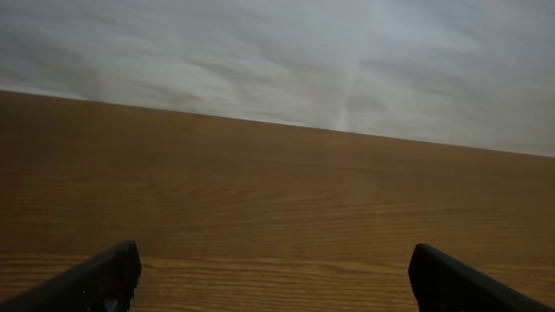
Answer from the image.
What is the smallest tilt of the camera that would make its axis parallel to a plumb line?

61°

